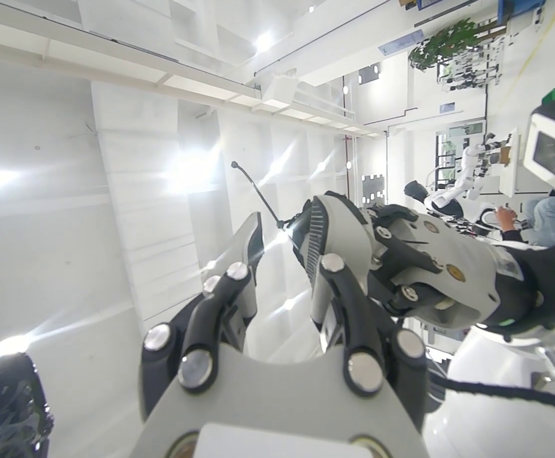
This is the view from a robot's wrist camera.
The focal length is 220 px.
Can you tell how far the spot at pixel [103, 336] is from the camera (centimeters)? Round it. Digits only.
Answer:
458
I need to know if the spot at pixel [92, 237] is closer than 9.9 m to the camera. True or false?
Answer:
true
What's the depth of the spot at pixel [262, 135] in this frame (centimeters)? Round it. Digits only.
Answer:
598
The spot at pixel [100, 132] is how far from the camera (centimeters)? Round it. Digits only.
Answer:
407
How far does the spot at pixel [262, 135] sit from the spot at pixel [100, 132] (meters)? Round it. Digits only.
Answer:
3.53
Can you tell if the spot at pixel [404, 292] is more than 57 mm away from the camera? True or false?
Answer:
true
